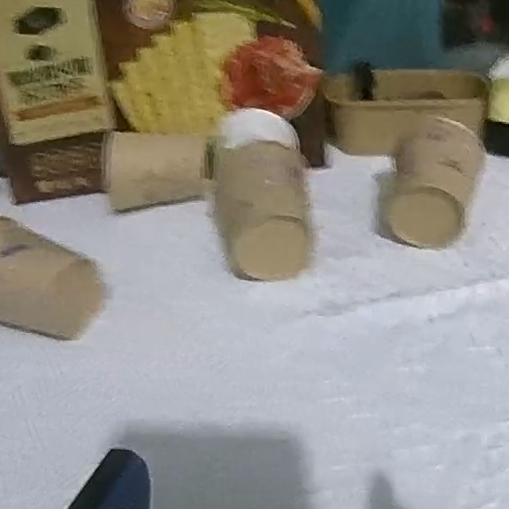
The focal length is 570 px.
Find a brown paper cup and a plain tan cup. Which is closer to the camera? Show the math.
Brown paper cup: pixel (14, 277), depth ≈ 31.0 cm
Plain tan cup: pixel (437, 160), depth ≈ 38.6 cm
Compare the depths: 31.0 < 38.6
Answer: brown paper cup
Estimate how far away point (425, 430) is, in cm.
27.1
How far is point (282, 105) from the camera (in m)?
0.49
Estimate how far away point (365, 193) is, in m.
0.48
